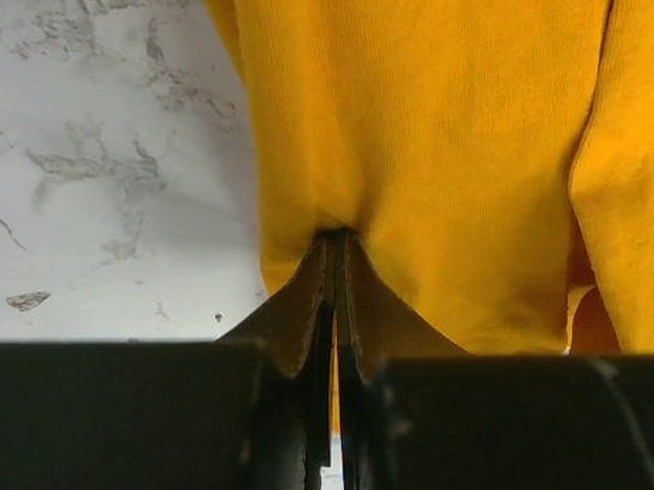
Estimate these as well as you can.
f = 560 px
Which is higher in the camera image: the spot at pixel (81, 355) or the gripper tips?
The gripper tips are higher in the camera image.
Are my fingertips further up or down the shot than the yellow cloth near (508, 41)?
In the shot, the fingertips appear further down.
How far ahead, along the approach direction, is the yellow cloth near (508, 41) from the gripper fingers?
1.7cm forward.
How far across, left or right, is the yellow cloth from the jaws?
Estimate: 3.8cm to the right.
